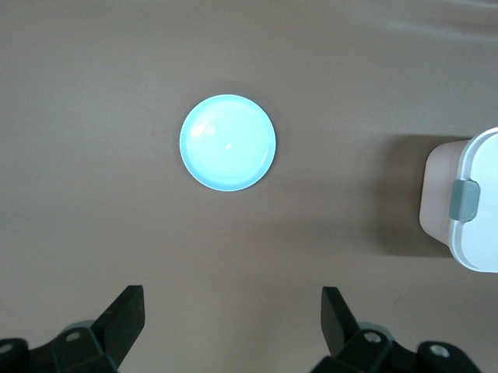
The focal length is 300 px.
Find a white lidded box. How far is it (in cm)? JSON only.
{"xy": [467, 206], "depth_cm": 47.2}
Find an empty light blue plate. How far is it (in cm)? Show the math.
Location: (227, 142)
Edges: (228, 94), (228, 191)
Size in pixels = 191 - 94 = 97 px
Physical size: about 18.7 cm
Depth = focal length * physical size / size in pixels = 300 * 18.7 / 97 = 57.8 cm
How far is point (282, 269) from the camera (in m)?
0.64
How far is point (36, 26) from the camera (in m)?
0.56
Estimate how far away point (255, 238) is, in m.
0.63
